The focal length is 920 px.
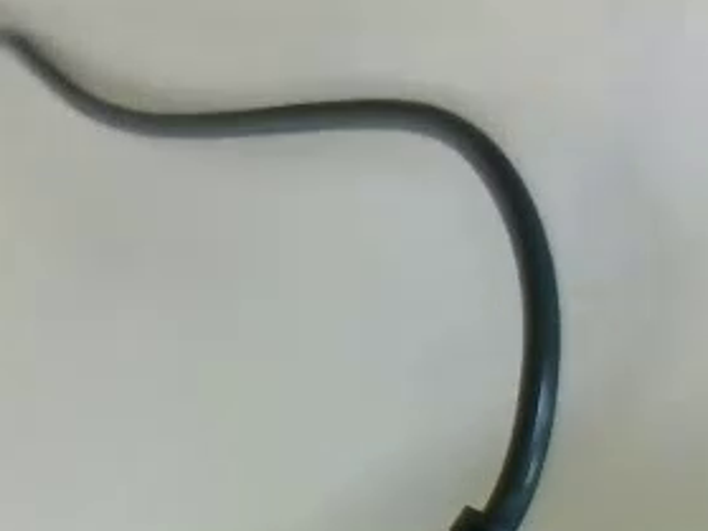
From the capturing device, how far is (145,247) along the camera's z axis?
0.281 m

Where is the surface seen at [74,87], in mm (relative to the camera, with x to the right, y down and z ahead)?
(-88, -59, 284)

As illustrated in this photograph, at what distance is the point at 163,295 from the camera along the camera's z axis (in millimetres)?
281

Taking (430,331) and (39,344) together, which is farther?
(39,344)

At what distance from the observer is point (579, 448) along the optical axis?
24.4 cm

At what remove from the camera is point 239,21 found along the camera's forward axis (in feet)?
0.872

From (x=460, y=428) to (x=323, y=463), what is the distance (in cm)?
4.4

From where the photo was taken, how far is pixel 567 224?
241 millimetres

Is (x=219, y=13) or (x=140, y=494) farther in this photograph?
(x=140, y=494)

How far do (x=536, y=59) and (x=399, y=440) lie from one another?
0.372 ft

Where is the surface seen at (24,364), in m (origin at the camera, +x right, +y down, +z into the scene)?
(-0.113, 0.032, 0.300)

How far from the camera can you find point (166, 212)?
0.911 feet

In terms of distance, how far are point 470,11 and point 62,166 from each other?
138 mm

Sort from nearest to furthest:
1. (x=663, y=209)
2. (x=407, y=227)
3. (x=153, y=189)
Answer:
1. (x=663, y=209)
2. (x=407, y=227)
3. (x=153, y=189)

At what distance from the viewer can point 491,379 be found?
9.88 inches

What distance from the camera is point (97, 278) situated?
0.288 meters

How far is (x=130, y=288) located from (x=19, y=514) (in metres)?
0.098

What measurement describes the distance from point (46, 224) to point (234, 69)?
83mm

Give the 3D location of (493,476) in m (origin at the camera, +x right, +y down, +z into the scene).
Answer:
(0.040, 0.059, 0.252)

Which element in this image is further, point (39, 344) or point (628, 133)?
point (39, 344)

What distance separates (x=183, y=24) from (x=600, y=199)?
0.132 metres

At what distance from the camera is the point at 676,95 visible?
0.755 ft

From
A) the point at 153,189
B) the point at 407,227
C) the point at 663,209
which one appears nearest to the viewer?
the point at 663,209
